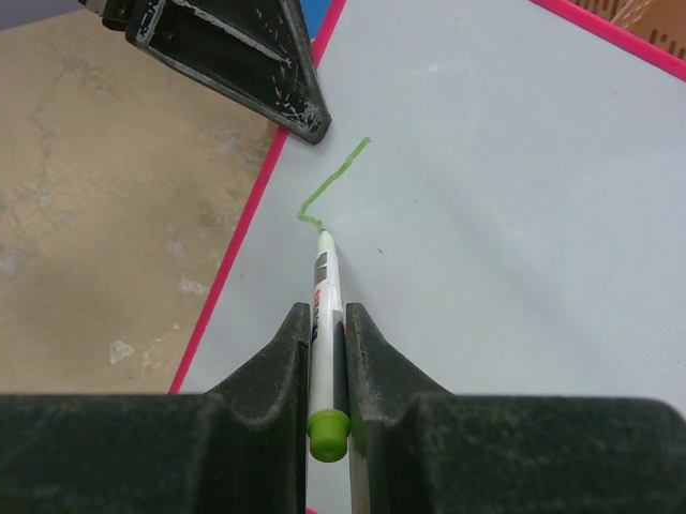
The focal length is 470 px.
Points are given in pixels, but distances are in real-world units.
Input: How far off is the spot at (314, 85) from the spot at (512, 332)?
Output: roughly 14.5 cm
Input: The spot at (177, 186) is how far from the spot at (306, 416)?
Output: roughly 34.9 cm
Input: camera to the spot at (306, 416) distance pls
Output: roughly 9.6 cm
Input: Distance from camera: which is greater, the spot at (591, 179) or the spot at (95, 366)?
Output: the spot at (95, 366)
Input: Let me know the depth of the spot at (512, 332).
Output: roughly 22.2 cm
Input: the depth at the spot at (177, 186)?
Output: roughly 40.3 cm
